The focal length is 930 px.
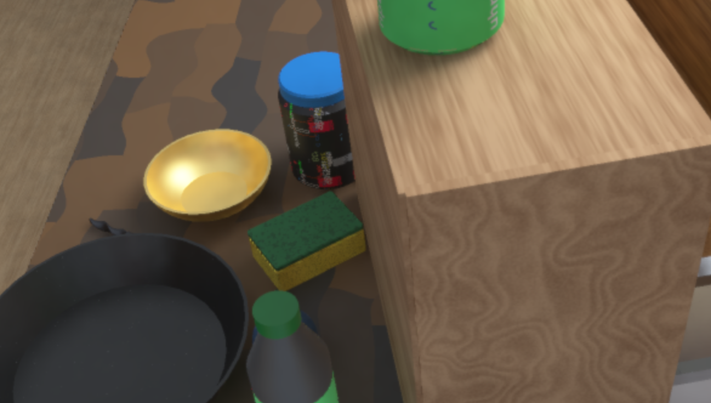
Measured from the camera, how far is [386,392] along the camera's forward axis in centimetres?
75.7

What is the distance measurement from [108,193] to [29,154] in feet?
4.888

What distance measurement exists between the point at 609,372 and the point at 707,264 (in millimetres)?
107

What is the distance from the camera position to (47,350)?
820mm

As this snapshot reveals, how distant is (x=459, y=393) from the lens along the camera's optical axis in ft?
1.933

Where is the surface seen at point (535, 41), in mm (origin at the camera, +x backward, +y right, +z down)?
(-561, 107, -95)

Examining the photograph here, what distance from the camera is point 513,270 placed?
519 mm

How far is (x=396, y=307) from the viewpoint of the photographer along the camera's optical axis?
2.102 ft

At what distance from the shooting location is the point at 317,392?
623mm

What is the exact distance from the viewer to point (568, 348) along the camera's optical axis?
57.4 cm

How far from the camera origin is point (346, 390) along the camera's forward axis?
762 mm

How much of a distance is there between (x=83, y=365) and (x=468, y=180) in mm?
465

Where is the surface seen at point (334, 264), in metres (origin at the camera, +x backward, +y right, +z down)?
(-0.862, -0.020, 0.058)

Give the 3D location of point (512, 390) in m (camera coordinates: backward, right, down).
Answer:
(-0.595, 0.100, 0.120)

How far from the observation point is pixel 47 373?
800mm

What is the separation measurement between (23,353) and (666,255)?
561 mm
